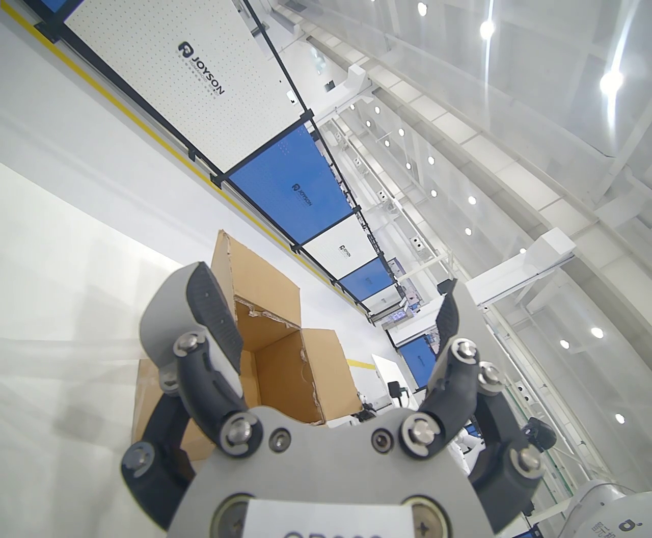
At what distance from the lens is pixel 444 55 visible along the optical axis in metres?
4.95

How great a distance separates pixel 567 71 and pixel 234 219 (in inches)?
209.71

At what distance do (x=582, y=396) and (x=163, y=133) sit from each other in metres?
9.45

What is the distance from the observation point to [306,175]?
2797 mm

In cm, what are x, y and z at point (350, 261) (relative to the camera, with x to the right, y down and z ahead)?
(35.8, -14.4, 446.4)

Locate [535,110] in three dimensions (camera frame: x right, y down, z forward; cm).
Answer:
(368.3, -288.9, 408.8)

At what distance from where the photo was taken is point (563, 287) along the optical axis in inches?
197.06

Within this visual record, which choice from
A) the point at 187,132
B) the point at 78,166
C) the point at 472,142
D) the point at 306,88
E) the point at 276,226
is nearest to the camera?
the point at 78,166

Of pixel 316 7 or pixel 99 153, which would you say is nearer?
pixel 99 153

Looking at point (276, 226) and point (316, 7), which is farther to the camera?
point (316, 7)

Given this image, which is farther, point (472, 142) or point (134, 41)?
point (472, 142)

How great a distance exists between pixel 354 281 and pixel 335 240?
1.37m

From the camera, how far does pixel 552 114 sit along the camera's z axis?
3.86m

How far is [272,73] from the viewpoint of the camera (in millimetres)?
1923

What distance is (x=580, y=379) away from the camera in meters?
5.56

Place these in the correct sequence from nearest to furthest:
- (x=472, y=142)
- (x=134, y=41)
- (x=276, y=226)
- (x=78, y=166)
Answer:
(x=78, y=166) < (x=134, y=41) < (x=276, y=226) < (x=472, y=142)

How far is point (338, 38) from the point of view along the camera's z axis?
718.6 cm

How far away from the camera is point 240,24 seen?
5.314 ft

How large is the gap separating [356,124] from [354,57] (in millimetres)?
1799

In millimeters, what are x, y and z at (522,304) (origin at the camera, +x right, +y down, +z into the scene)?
(5420, 1010, 6705)

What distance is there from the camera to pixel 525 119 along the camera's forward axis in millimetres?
4344

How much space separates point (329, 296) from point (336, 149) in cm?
542.4

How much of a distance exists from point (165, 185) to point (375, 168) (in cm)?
696.7
